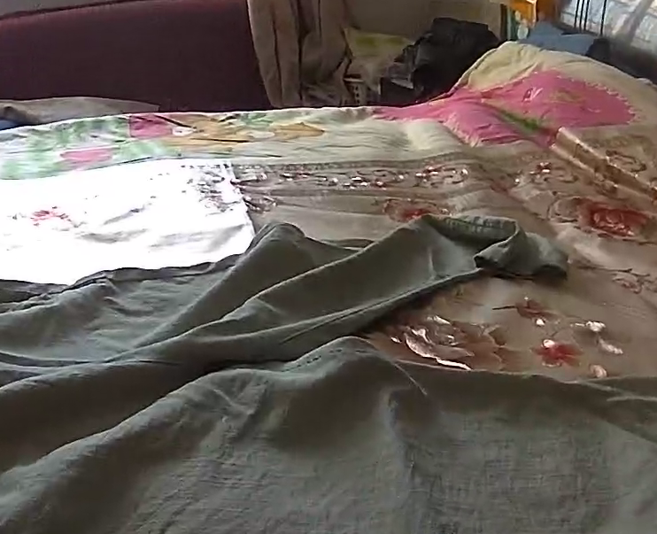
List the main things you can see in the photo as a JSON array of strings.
["grey-green garment", "floral bedspread", "pink patterned fabric", "maroon padded furniture", "beige hanging cloth", "dark bundle"]

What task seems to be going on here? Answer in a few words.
laying out or folding clothes

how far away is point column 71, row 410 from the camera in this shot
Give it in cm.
34.7

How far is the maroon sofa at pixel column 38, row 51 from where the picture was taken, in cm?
205.6

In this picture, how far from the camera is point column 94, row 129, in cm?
117.5

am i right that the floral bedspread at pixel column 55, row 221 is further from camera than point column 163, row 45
No.

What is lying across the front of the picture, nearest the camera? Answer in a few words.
a grey-green piece of clothing

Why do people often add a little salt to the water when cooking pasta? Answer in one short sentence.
Salt in the water gives the pasta more flavour as it cooks.

